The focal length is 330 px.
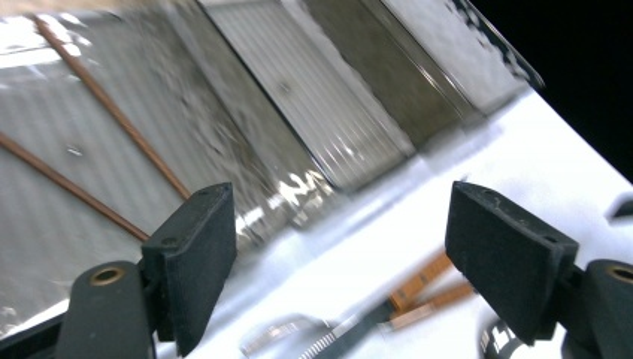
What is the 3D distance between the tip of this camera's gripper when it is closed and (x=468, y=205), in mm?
41

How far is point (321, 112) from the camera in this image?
0.319m

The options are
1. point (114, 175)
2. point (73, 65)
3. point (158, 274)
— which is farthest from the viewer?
point (73, 65)

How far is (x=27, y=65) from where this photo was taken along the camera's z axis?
23.7 cm

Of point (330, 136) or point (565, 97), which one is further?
point (565, 97)

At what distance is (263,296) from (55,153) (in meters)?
0.168

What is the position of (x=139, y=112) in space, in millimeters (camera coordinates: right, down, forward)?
(-137, -52, 250)

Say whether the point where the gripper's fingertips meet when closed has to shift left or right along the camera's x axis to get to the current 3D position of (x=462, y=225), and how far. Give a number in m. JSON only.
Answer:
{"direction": "right", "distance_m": 0.031}

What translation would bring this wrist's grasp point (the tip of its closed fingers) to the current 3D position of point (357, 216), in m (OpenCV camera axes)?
(0.026, 0.024, 0.166)

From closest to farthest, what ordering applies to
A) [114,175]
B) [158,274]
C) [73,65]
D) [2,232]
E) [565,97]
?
[158,274]
[2,232]
[114,175]
[73,65]
[565,97]

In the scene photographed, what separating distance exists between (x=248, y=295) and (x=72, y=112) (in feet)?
0.595

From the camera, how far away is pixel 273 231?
0.802 ft

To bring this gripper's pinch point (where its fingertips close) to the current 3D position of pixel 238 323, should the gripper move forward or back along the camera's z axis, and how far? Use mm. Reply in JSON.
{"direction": "forward", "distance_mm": 93}

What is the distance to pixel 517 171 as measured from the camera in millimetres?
394

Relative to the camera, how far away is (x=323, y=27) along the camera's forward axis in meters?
0.366

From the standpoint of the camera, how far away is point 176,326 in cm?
6.8

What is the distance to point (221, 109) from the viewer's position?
27.9 cm

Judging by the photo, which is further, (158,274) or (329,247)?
(329,247)

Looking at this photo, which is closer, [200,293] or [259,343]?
[200,293]

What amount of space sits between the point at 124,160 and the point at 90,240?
59 millimetres

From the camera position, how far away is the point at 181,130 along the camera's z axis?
0.836 feet

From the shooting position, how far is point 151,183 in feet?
0.743

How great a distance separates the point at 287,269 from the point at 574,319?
0.190 metres

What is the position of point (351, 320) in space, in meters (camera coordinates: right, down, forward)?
(0.026, 0.102, 0.234)

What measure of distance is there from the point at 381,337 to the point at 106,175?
224mm

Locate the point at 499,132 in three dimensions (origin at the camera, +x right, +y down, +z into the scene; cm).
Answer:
(23.8, -6.1, 41.9)

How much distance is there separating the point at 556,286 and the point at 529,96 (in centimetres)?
53.3
